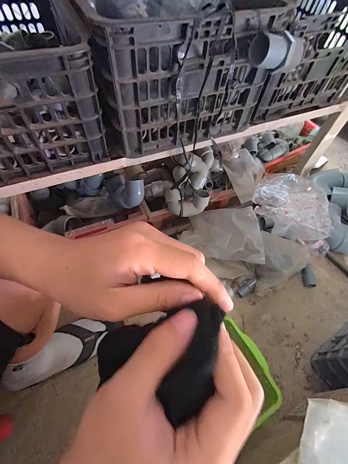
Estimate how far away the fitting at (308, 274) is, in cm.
72.1
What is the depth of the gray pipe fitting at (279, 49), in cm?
34.6
